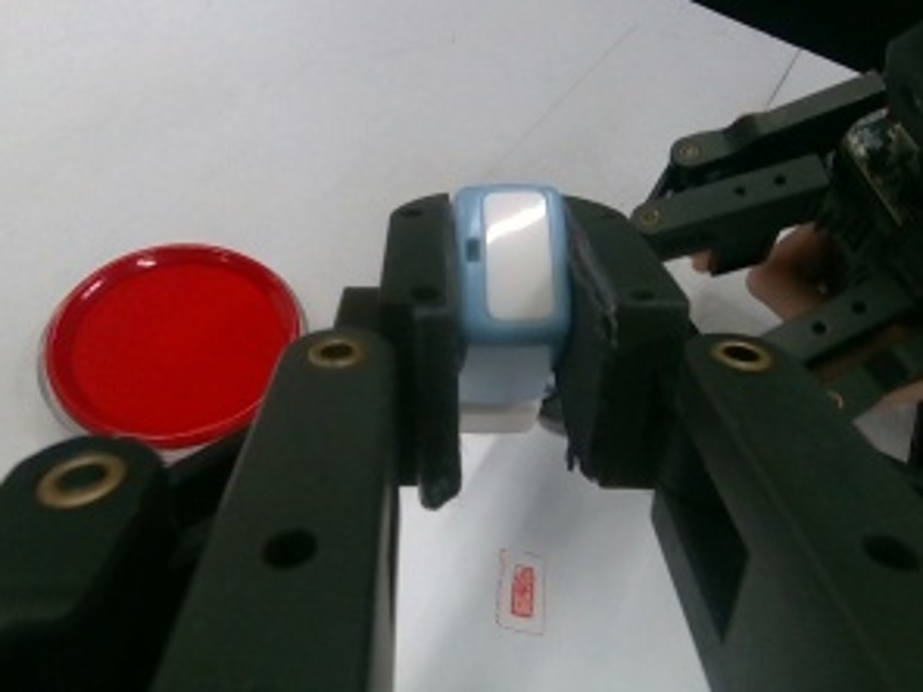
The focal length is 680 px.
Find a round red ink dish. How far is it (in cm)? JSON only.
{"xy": [173, 328], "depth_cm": 21.4}
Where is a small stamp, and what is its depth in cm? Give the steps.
Pixel: (522, 590)
Endpoints: (520, 553), (520, 631)
Apparent span = 631 - 553 = 78 px
Physical span ≈ 2.1 cm
Depth = focal length * physical span / apparent span = 680 * 2.1 / 78 = 18.3 cm
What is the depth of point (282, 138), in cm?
29.4
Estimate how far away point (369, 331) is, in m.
0.083
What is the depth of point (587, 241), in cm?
9.9
